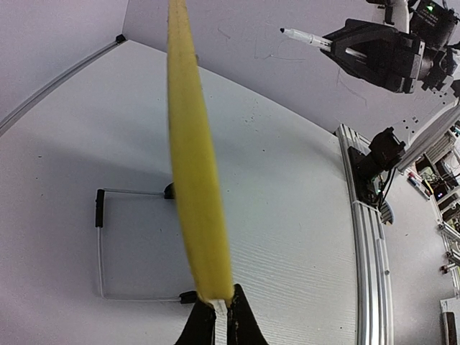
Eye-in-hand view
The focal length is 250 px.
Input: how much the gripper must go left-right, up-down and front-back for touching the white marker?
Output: The fingertips need to go 7.2 centimeters to the right, 10.8 centimeters up and 14.1 centimeters forward.
